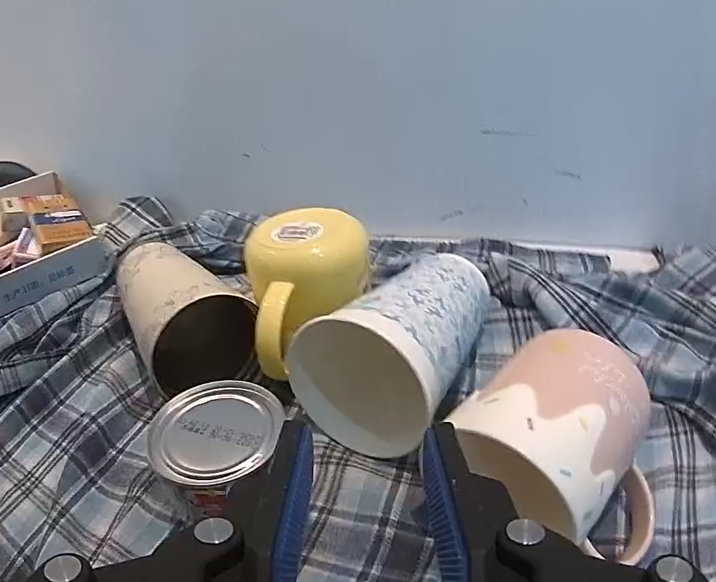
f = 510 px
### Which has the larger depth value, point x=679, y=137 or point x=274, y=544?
Point x=679, y=137 is further.

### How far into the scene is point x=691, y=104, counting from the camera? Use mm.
Approximately 383 mm.

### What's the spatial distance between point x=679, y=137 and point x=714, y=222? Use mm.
They're about 105 mm apart.

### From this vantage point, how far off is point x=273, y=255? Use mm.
317 mm or so.

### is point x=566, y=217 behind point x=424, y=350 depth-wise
yes

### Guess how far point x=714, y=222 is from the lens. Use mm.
Around 434 mm.

